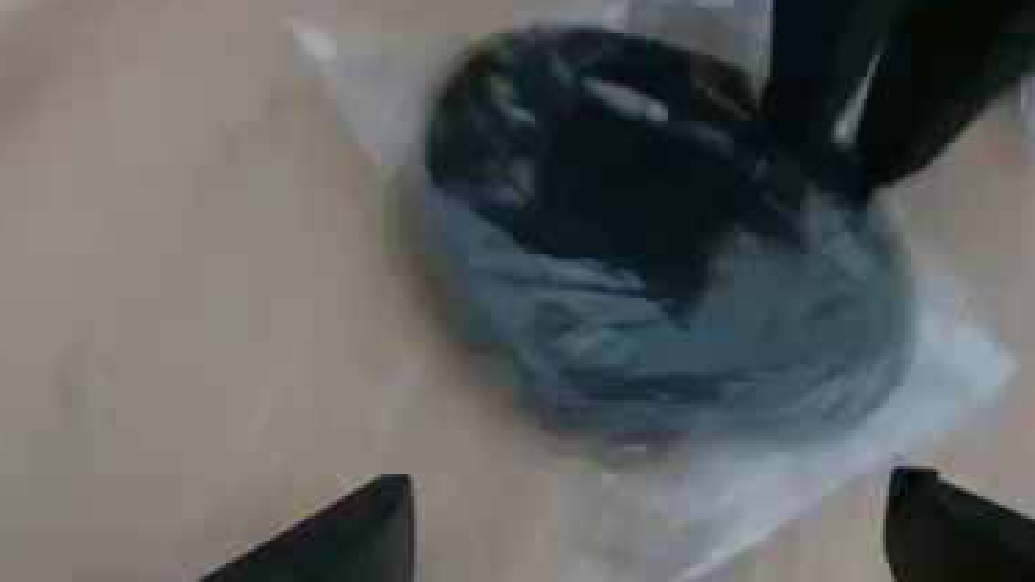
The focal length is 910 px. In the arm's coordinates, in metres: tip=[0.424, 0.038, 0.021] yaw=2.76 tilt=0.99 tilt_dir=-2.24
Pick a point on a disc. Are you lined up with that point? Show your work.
Disc: at (669, 246)
Going straight down, the gripper lands at: (600, 551)
Error right in the image: about 0.004 m
Error up in the image: about 0.043 m
Image right, in the arm's axes = (cos(yaw), sin(yaw)) = (cos(2.76), sin(2.76)) = (-0.928, 0.372)
Image up, in the arm's axes = (-sin(yaw), cos(yaw)) = (-0.372, -0.928)
Move = error right * image right + error up * image up = 0.004 * (-0.928, 0.372) + 0.043 * (-0.372, -0.928) = (-0.020, -0.038) m
New position = tip + move = (0.424, 0.038) + (-0.020, -0.038) = (0.404, 0.000) m
Length of the move = sqrt((-0.020)^2 + (-0.038)^2) = 0.043 m
Lined up (within 0.02 m)? 0.043 >= 0.02, so no
